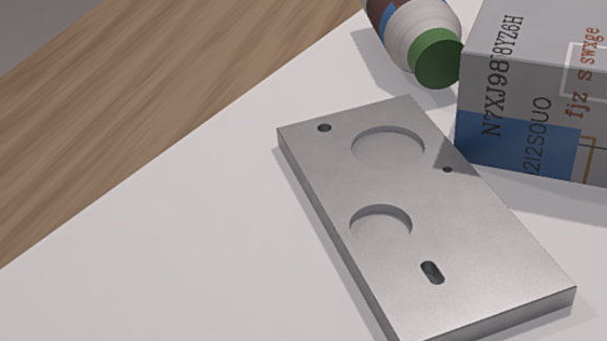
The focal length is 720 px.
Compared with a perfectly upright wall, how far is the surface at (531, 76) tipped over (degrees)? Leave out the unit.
0

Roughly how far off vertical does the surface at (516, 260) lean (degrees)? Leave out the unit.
90

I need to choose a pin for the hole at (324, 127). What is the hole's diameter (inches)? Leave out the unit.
0.3

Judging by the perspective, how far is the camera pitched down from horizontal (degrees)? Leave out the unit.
39

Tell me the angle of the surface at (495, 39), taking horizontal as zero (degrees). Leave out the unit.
0

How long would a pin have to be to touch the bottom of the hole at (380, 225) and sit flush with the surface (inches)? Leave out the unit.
0.2

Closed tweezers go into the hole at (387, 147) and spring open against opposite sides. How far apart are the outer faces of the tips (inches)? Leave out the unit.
1.4

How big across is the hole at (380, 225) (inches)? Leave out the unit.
1.0

